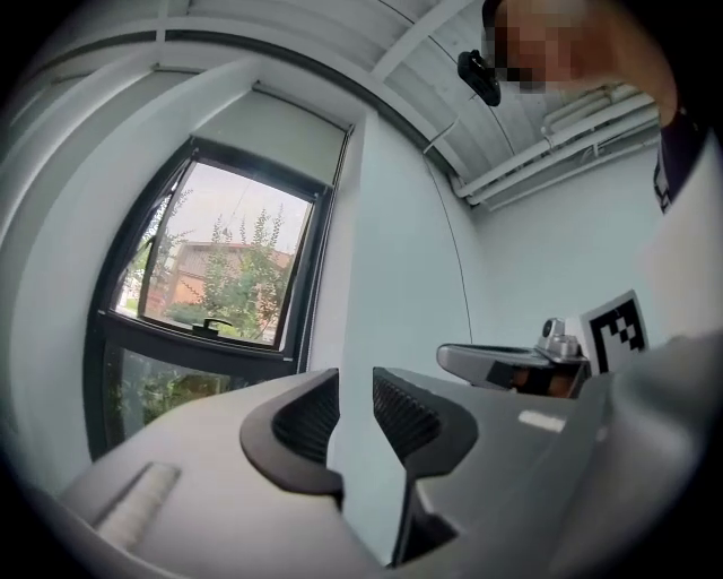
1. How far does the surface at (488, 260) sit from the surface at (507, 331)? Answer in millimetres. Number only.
703
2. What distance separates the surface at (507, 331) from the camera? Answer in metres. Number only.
1.129
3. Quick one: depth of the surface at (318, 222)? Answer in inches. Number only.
29.1
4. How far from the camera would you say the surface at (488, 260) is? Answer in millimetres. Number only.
1427
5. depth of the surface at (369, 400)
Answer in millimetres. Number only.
386
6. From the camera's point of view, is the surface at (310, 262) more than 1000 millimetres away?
no
